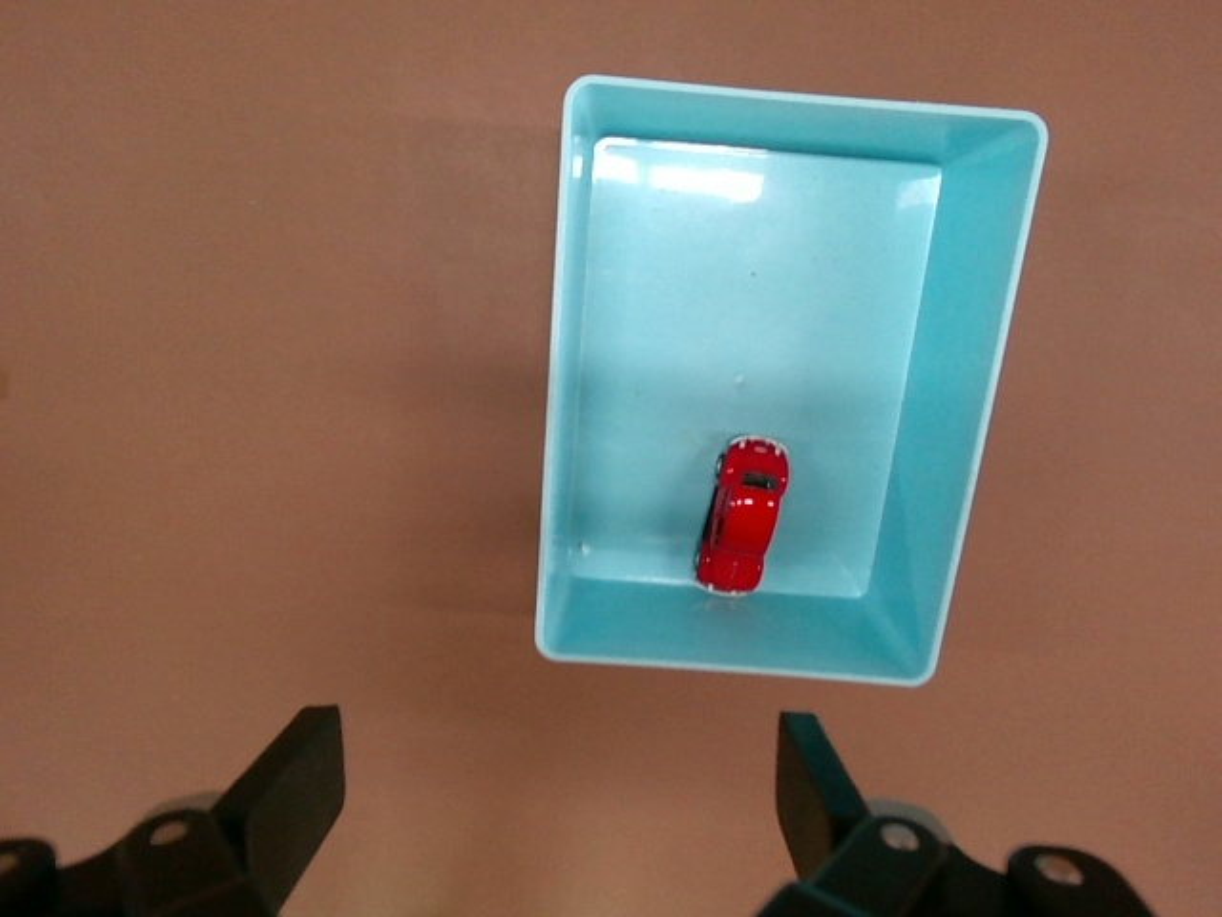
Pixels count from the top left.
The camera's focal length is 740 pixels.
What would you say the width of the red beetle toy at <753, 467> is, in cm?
4.3 centimeters
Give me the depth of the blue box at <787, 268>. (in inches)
18.9 inches
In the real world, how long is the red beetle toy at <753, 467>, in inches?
4.1 inches
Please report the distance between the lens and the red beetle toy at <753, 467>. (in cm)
48.1 centimeters
